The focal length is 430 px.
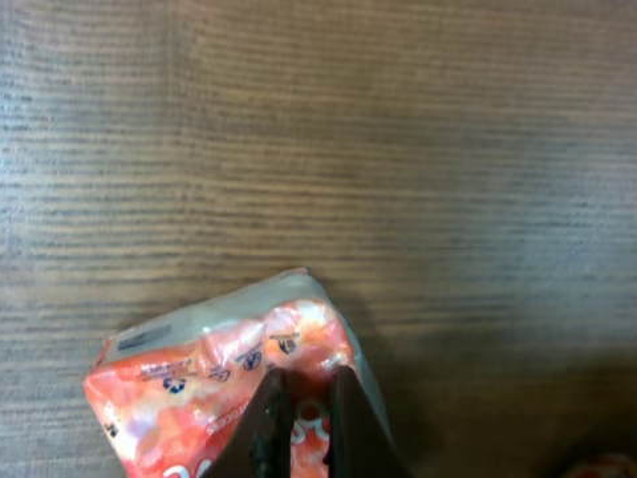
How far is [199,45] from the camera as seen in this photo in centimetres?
10.4

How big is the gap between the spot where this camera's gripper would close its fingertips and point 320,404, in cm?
0.5

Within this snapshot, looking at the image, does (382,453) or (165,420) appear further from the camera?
(165,420)

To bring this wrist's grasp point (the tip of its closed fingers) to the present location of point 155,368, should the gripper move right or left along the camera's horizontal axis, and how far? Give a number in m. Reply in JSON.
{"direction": "left", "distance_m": 0.034}

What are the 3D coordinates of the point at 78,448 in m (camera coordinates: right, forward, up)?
(-0.062, 0.109, -0.054)

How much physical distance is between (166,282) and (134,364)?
0.072 feet

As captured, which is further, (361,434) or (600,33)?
(600,33)

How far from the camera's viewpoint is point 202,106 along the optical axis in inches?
4.17

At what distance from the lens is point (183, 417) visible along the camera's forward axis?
9.5 centimetres

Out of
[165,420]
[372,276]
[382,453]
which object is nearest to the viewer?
[382,453]

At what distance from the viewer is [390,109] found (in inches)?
4.50

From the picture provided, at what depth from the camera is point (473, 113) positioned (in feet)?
0.388

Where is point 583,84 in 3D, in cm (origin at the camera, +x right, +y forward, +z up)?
(7.5, 12.3, 4.4)

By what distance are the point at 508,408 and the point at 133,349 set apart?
0.108 metres

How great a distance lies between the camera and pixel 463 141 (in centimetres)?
11.8

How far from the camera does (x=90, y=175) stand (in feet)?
0.339

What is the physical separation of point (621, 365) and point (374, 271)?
87 millimetres

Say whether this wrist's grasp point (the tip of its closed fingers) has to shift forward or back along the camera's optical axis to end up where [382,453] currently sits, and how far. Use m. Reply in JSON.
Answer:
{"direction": "back", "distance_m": 0.034}

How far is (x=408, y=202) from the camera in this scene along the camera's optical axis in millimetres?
117

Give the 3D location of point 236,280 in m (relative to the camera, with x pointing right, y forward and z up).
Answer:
(-0.021, 0.111, -0.011)

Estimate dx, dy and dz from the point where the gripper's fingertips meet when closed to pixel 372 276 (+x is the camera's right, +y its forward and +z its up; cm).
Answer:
(1.7, 2.2, 2.4)

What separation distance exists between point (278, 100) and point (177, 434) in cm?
8.3

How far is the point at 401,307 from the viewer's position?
0.393ft

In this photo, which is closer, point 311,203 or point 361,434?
point 361,434

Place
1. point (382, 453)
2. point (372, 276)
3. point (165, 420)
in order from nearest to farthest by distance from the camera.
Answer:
1. point (382, 453)
2. point (165, 420)
3. point (372, 276)

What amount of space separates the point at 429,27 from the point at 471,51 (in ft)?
0.045

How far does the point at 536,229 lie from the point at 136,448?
119 mm
